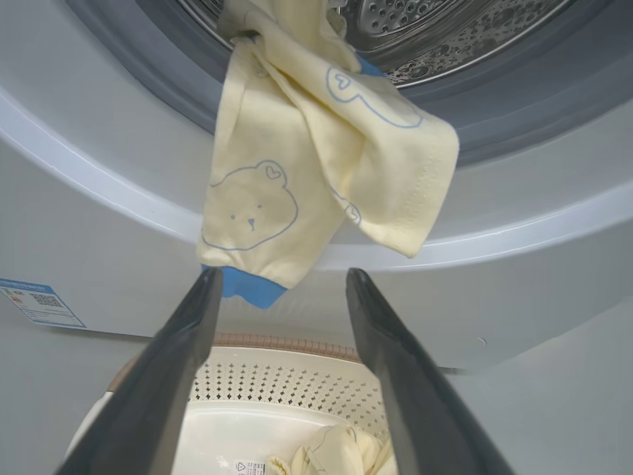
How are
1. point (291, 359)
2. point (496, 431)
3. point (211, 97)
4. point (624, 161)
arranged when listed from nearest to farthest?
1. point (211, 97)
2. point (624, 161)
3. point (291, 359)
4. point (496, 431)

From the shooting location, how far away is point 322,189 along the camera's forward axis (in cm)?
17.8

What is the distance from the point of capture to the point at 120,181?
17.2 cm

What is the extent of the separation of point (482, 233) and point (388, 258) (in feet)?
0.223

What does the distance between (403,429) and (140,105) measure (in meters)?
0.163

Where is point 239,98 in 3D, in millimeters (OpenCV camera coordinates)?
(-35, -63, 143)

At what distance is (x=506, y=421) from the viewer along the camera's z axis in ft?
1.430

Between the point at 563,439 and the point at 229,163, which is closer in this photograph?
the point at 229,163

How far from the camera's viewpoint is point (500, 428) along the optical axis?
0.428 metres

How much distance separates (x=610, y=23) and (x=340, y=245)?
0.194 meters

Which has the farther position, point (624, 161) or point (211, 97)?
point (624, 161)

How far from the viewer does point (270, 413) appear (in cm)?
35.4

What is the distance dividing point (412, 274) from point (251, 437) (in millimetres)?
252

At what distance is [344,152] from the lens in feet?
0.514

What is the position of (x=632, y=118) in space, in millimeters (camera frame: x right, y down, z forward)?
(170, -64, 182)

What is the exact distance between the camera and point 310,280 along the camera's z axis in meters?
0.248

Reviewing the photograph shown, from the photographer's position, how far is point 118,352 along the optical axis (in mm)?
349

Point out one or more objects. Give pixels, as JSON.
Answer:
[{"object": "drum", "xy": [455, 27]}]
